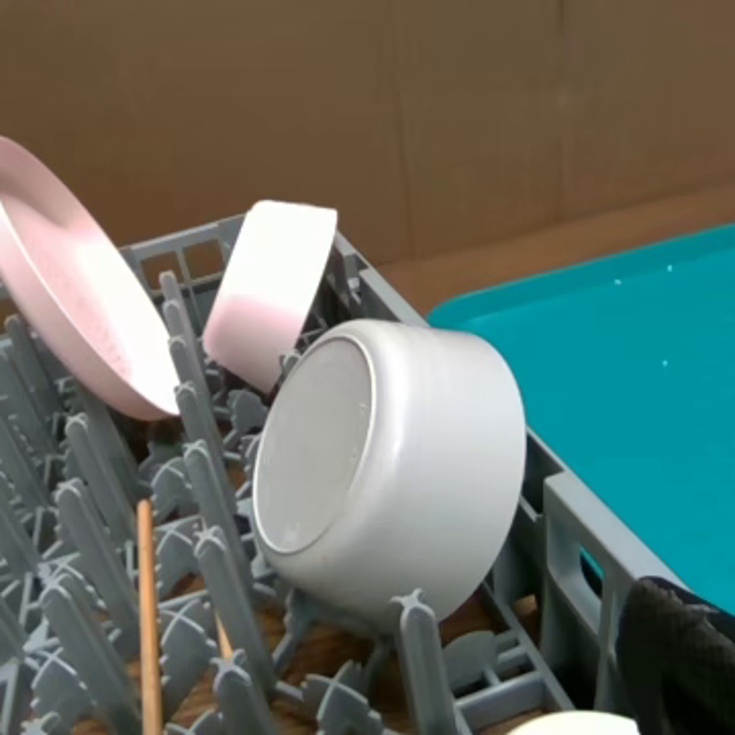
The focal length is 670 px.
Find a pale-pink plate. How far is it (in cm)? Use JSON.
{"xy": [78, 292], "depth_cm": 40.5}
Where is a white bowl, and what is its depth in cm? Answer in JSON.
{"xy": [390, 456], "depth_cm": 19.8}
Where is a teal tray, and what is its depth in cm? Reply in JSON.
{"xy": [731, 356], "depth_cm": 38.5}
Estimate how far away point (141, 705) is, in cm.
25.6
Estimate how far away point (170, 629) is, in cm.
26.3
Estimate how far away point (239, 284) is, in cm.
35.4
